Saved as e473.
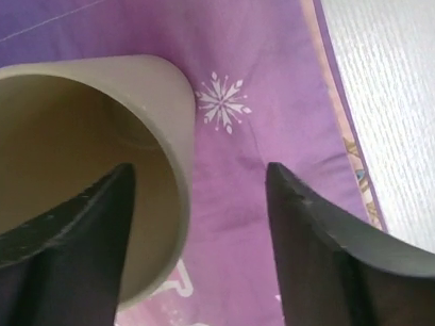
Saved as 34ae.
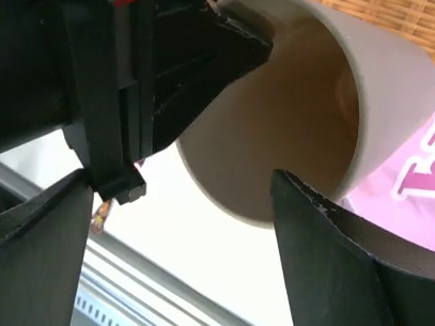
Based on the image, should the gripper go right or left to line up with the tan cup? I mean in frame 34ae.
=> right
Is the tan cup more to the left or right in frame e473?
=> left
